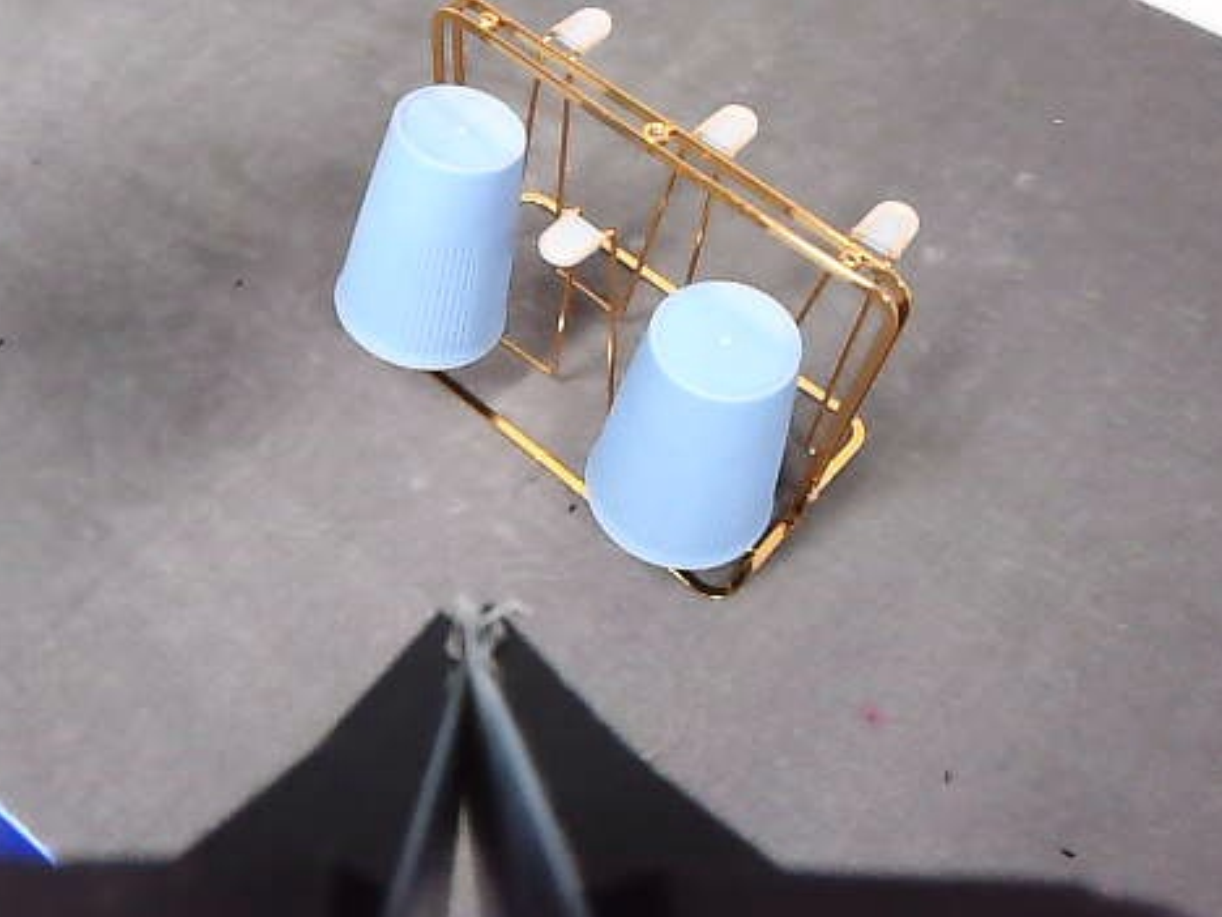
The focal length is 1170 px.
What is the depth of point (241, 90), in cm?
68.5
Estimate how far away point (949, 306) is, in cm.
61.8
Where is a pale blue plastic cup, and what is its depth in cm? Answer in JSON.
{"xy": [426, 265], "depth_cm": 47.8}
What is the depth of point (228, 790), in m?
0.482
